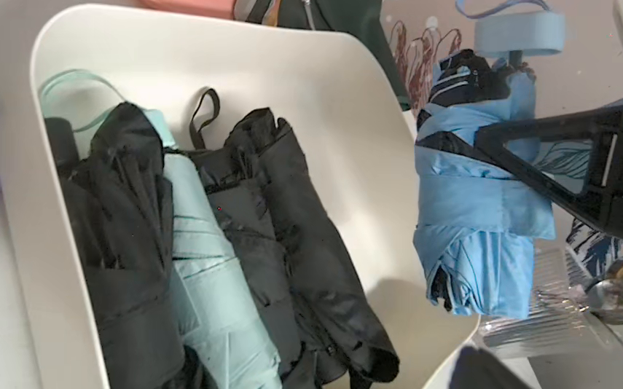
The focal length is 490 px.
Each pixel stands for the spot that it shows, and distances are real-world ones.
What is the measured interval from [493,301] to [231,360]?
0.572 ft

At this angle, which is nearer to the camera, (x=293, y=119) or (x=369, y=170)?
(x=293, y=119)

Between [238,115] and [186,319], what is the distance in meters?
0.203

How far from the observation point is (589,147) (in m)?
0.318

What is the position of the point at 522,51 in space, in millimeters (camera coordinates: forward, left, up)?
(343, -135, 91)

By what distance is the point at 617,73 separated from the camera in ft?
2.140

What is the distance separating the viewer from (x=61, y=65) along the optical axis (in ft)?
0.878

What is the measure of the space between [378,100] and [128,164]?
31.0 cm

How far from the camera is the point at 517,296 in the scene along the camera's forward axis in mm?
348

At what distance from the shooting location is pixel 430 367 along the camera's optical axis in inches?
14.96

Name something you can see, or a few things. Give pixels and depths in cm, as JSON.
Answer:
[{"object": "blue umbrella", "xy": [474, 197], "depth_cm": 34.1}]

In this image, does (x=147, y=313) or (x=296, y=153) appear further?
(x=296, y=153)

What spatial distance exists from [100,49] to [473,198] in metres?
0.250

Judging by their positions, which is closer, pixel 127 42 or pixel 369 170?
pixel 127 42

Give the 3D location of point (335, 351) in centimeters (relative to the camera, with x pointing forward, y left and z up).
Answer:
(33.9, -1.1, -8.9)

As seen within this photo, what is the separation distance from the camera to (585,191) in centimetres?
30.9

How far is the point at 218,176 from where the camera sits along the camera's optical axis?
0.306m

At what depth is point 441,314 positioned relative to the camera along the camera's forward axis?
46.6 cm
